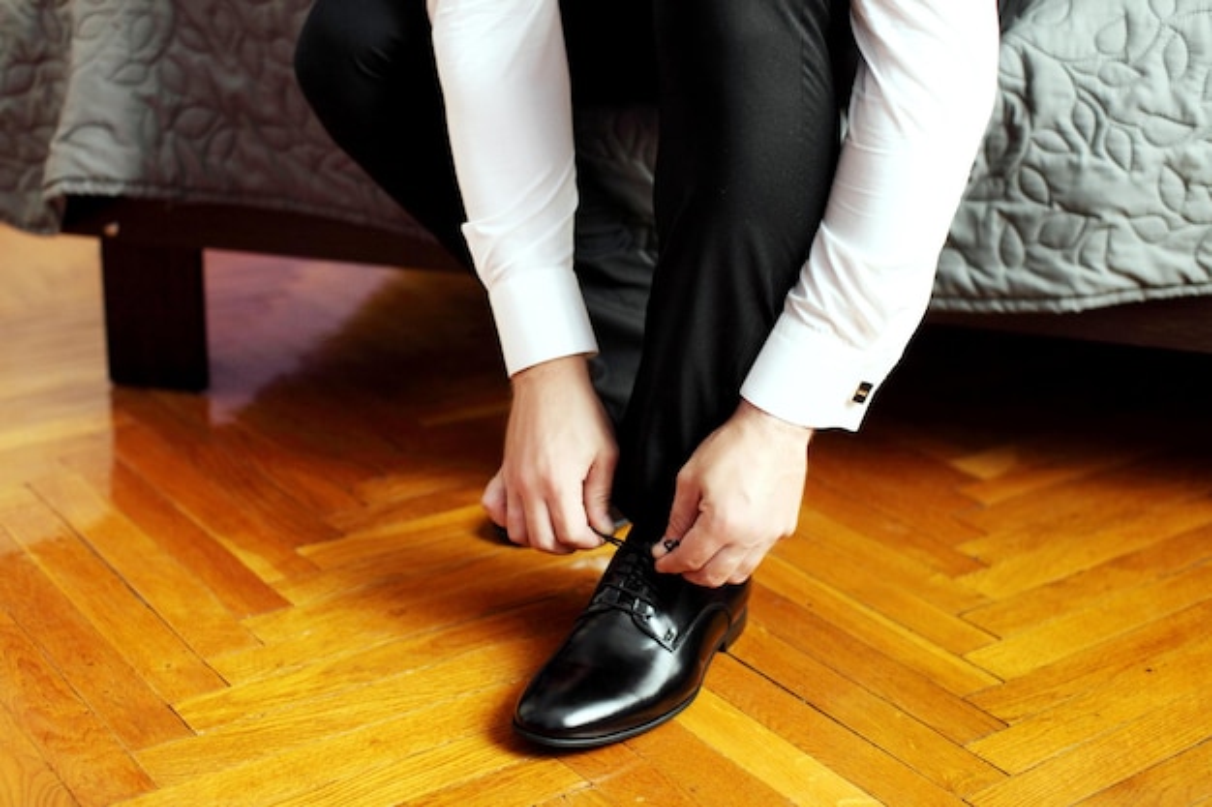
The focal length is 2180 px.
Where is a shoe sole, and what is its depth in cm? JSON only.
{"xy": [637, 728], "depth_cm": 192.0}
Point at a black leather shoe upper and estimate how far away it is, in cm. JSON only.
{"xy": [630, 655], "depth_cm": 193.6}
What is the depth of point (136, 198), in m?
2.577
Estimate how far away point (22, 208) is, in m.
2.606
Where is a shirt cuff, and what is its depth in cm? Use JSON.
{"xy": [816, 378], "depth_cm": 186.5}
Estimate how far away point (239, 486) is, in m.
2.440
